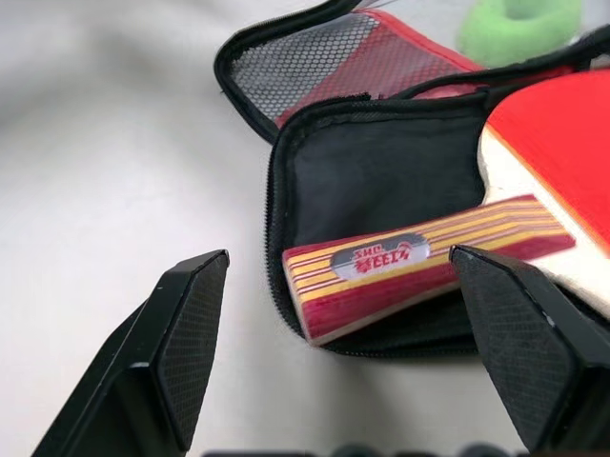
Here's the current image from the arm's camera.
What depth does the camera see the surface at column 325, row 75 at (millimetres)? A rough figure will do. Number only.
212
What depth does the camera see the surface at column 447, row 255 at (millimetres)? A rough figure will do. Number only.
117
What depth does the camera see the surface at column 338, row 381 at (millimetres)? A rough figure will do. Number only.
132
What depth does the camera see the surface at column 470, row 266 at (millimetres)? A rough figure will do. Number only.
95
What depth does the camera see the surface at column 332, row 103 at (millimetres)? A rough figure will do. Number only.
175
